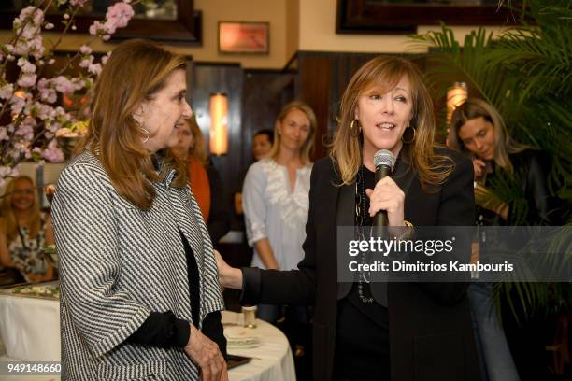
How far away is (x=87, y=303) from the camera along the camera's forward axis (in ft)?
5.42

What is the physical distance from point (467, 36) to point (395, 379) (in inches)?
120

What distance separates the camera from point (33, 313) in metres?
2.78

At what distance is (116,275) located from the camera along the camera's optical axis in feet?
5.61

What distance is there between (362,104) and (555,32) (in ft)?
4.69

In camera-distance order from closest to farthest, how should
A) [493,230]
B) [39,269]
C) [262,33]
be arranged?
[493,230]
[39,269]
[262,33]

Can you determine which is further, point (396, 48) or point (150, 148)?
point (396, 48)

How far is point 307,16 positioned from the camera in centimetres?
722

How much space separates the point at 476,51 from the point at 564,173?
1.58m

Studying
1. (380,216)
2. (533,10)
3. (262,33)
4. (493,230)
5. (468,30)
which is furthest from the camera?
(262,33)

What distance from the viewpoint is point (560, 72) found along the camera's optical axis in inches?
127

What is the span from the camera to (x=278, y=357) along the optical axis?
9.11 ft

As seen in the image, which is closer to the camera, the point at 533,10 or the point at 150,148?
the point at 150,148

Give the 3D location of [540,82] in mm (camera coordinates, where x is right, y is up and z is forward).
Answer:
(1177, 499, 3363)

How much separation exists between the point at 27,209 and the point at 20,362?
3.02 meters

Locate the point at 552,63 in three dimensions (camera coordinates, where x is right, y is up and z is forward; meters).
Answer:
(1.15, 0.55, 3.14)

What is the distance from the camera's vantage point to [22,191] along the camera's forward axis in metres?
5.39

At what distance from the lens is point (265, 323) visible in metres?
3.37

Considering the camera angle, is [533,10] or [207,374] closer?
[207,374]

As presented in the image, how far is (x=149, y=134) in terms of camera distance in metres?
1.85

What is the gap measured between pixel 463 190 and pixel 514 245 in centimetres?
175

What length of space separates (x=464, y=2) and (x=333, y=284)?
564 cm

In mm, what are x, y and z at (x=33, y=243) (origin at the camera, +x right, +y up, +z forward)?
(-1894, -396, 5449)
